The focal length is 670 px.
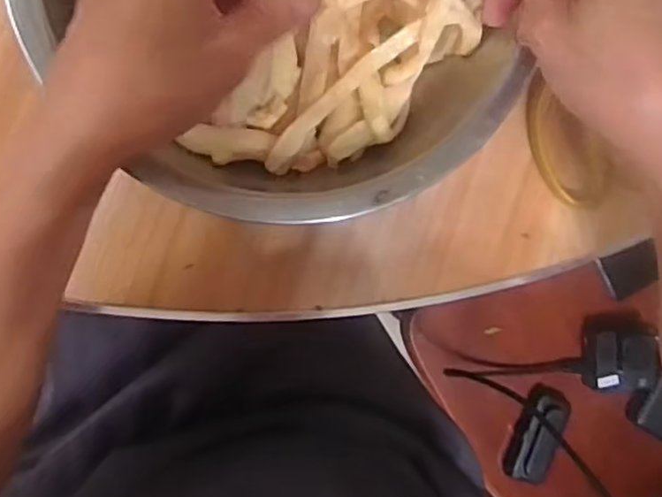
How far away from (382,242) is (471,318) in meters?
0.371

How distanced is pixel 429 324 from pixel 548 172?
350 millimetres

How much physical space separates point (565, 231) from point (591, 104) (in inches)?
6.87

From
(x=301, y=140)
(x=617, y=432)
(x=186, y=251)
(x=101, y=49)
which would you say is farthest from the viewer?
(x=617, y=432)

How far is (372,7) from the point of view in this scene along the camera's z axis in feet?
1.332

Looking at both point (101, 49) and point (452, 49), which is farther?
point (452, 49)

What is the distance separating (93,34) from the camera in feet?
0.827

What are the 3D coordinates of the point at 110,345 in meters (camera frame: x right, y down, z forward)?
(-0.156, 0.066, 0.483)

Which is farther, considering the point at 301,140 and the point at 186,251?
the point at 186,251

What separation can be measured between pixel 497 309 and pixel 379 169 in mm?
432

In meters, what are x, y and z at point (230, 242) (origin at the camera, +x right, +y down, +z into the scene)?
(-0.063, -0.005, 0.419)

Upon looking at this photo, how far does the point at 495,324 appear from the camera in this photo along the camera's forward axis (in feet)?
2.530

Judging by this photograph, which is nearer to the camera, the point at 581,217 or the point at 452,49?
the point at 452,49

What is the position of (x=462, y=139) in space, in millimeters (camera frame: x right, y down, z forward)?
(71, -60, 353)

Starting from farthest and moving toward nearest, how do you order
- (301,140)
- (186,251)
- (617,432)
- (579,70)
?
(617,432), (186,251), (301,140), (579,70)

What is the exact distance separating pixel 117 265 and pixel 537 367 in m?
0.552

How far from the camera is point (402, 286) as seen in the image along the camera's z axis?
434mm

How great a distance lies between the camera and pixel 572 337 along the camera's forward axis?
2.574 feet

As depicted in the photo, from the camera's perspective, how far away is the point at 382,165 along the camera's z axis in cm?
38.6

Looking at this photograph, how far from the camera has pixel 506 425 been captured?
80.6cm

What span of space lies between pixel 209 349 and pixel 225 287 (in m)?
0.083

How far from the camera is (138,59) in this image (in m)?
0.260

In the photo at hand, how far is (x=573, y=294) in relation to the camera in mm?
774
